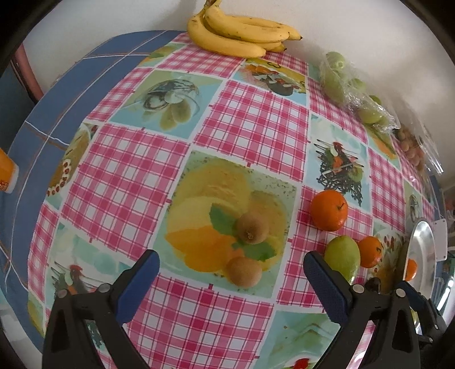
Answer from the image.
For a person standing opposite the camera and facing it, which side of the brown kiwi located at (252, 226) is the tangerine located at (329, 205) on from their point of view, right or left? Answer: Left
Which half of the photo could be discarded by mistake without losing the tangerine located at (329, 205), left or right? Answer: Left
